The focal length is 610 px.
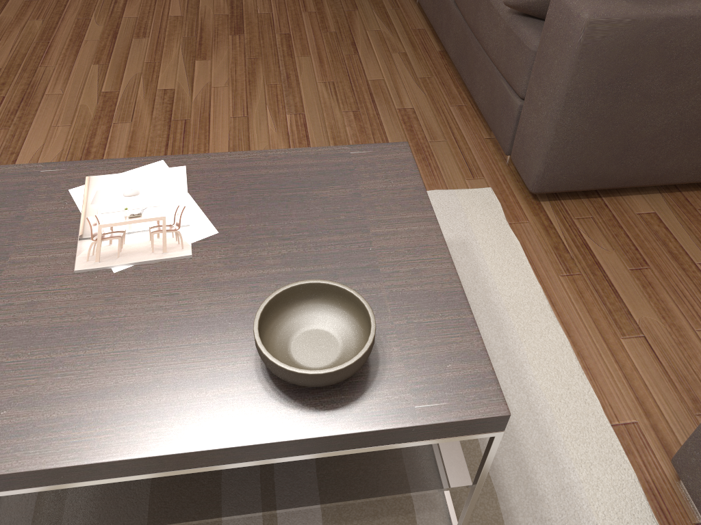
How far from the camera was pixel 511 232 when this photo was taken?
2238 mm

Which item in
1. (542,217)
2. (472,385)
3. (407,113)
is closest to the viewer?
(472,385)

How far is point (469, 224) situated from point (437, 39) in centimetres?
159

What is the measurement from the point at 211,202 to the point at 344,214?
0.32 m

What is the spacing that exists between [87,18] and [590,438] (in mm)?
3388

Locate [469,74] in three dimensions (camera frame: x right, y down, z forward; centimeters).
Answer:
(56, -89, 286)

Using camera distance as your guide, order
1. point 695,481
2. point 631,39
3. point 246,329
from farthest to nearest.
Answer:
point 631,39
point 695,481
point 246,329

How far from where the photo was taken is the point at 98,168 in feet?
5.02

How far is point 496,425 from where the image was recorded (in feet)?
3.53

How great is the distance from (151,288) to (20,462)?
1.31ft

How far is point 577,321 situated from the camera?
195 cm

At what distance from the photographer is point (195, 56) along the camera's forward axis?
3.17m

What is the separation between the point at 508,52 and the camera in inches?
93.3

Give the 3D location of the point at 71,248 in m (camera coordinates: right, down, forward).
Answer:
(-0.61, -0.03, 1.32)

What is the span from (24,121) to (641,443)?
2707 millimetres

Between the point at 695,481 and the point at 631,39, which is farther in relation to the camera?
the point at 631,39

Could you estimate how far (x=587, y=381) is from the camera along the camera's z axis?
1.78 meters

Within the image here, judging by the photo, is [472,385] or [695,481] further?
[695,481]

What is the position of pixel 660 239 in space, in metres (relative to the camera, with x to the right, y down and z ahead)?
(1.15, -0.08, 2.25)

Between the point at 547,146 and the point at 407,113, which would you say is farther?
the point at 407,113

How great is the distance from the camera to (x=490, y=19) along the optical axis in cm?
252

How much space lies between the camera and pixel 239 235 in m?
1.37

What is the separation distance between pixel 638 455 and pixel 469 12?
2.02 meters
